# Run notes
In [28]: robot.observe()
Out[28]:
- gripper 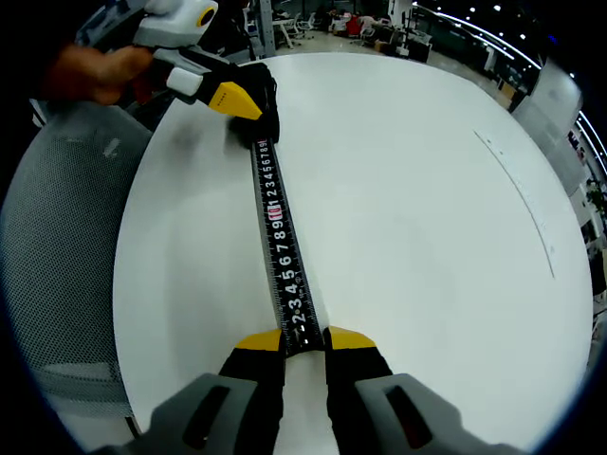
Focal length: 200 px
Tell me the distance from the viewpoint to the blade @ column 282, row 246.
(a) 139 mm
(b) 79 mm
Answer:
a
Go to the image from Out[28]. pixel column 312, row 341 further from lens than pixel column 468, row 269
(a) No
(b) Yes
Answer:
a
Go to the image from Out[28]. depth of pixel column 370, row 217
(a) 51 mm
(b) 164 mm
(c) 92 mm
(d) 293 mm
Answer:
b
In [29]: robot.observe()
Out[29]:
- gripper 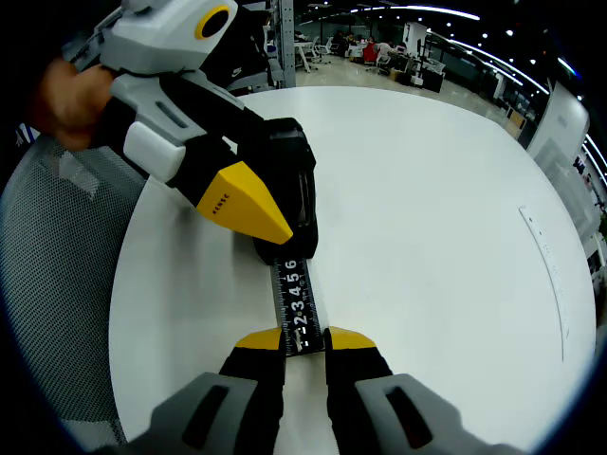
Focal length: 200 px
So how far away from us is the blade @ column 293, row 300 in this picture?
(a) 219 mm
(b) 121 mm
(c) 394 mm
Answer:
b
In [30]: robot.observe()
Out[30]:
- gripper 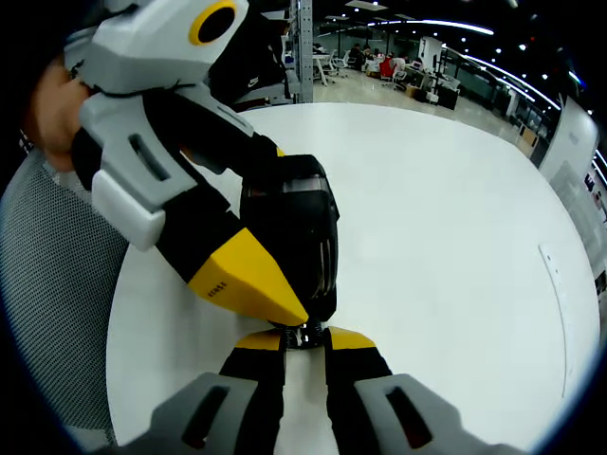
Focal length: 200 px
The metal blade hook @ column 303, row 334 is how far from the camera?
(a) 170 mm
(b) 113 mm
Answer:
b
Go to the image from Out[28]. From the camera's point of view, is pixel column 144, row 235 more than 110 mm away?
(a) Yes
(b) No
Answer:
a
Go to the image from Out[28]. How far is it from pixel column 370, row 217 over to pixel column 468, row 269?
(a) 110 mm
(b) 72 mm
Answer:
a
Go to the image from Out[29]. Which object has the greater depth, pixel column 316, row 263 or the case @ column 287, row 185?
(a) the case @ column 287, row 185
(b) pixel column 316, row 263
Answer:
b
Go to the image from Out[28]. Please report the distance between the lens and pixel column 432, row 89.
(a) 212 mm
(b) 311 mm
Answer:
b
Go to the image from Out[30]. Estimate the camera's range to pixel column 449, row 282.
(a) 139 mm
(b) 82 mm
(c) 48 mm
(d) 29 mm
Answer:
a
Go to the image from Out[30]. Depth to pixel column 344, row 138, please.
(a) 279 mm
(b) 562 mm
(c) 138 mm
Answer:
a
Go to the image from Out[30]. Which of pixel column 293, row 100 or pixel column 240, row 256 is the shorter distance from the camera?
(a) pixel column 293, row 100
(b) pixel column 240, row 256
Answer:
b
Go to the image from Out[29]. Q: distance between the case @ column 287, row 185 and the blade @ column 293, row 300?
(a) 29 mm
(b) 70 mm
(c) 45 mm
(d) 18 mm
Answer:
b
